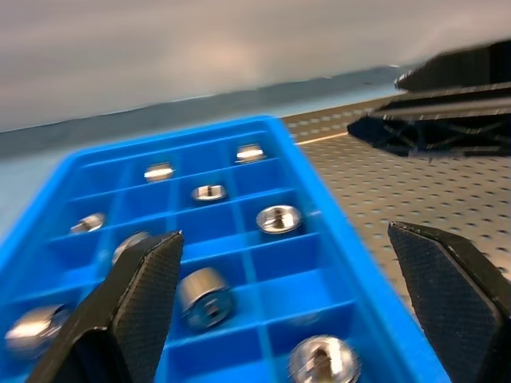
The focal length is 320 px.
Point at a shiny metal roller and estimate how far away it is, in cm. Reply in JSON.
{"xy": [322, 359], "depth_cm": 15.2}
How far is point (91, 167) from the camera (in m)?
0.315
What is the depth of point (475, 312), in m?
0.064
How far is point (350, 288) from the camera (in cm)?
16.8
